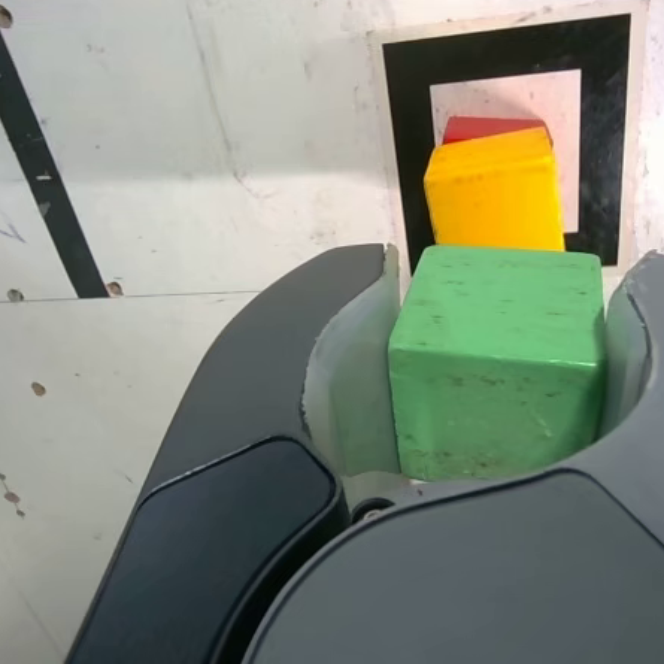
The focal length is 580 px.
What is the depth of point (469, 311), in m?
0.109
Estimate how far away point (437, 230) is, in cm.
19.2
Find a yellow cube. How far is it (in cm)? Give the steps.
Position in the image: (491, 187)
Endpoints: (429, 202), (557, 188)
Span in pixels = √((557 − 429)² + (202 − 188)²) = 129 px
Physical span ≈ 4.0 cm
Distance = focal length × physical span ÷ span in pixels = 580 × 4.0 ÷ 129 = 18.0 cm
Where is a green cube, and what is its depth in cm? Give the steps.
Position in the image: (497, 357)
Endpoints: (390, 363), (603, 363)
Span in pixels = 603 − 390 = 213 px
Physical span ≈ 3.7 cm
Distance = focal length × physical span ÷ span in pixels = 580 × 3.7 ÷ 213 = 10.1 cm
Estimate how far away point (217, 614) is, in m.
0.058
